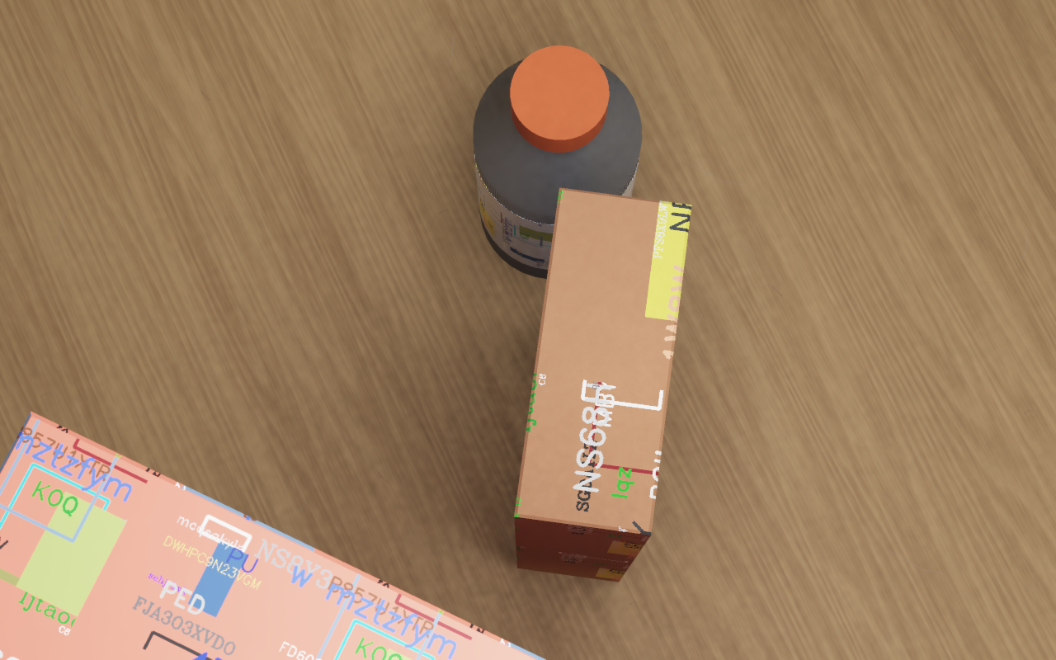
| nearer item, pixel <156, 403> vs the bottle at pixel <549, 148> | The bottle at pixel <549, 148> |
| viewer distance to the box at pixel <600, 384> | 49.8 centimeters |
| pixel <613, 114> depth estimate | 58.5 centimeters |
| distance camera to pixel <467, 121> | 69.8 centimeters |
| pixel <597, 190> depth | 59.3 centimeters |
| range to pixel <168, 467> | 67.2 centimeters |
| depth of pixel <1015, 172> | 69.4 centimeters |
